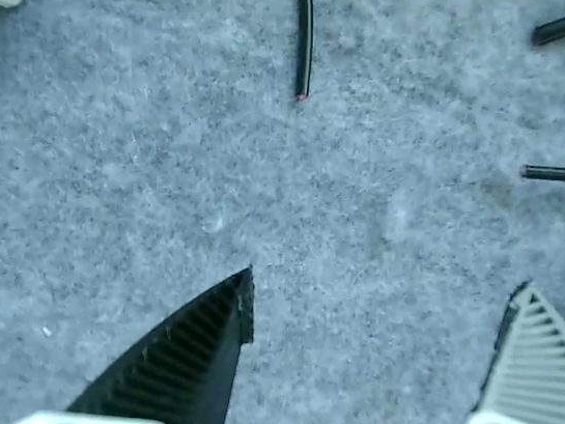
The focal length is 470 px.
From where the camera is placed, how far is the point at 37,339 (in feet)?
0.474

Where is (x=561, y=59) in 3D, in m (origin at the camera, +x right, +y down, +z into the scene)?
(0.082, -0.045, 0.139)

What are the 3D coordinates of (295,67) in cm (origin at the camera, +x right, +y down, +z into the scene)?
(0.4, -4.3, 14.0)

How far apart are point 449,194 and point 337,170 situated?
0.113 ft

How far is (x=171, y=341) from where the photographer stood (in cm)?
9.8

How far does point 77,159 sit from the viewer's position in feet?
0.466

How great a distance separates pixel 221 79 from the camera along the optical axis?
5.53 inches

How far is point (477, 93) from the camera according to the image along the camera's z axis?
0.140 metres

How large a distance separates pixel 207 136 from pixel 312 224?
0.041 meters

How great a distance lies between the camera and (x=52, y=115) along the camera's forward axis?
5.57 inches

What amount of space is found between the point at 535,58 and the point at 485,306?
0.246ft

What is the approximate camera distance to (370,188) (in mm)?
142

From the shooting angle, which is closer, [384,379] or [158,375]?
[158,375]

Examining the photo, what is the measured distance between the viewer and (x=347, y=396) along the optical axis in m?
0.145

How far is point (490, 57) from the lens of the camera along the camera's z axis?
14.0 cm

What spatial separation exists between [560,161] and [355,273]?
0.069m

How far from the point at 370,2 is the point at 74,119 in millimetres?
95

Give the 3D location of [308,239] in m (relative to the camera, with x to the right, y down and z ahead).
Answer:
(0.008, 0.009, 0.143)

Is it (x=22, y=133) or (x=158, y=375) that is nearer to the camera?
(x=158, y=375)
